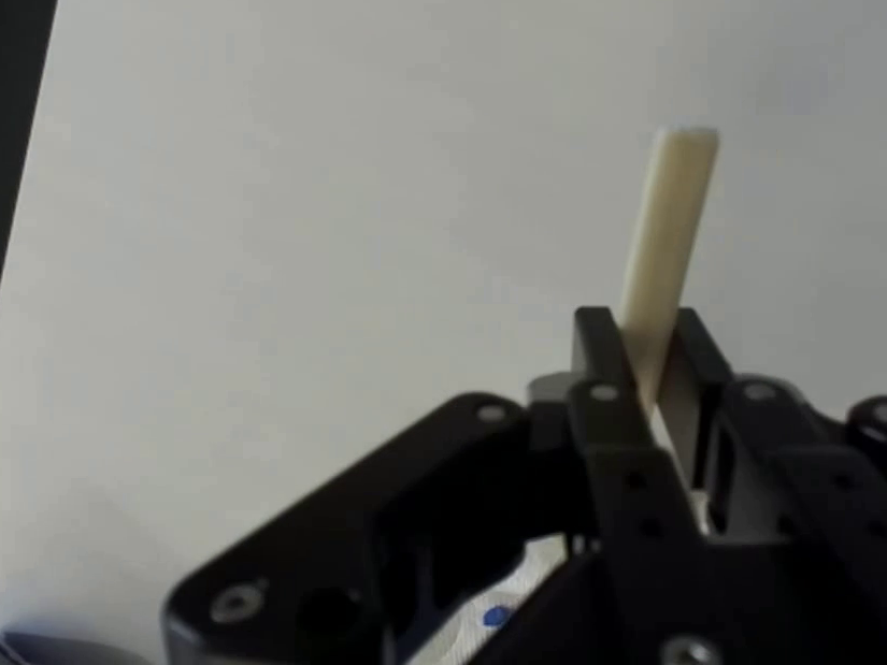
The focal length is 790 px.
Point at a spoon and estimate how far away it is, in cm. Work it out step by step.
Location: (670, 226)
Opposite edges: (629, 258), (686, 272)
Apparent size = sqrt((686 - 629)**2 + (272 - 258)**2) = 59 px
Actual size ~ 1.1 cm
Distance = focal length * actual size / apparent size = 790 * 1.1 / 59 = 14.7 cm
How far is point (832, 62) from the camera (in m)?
0.19
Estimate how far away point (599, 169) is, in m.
0.21
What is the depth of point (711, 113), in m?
0.20
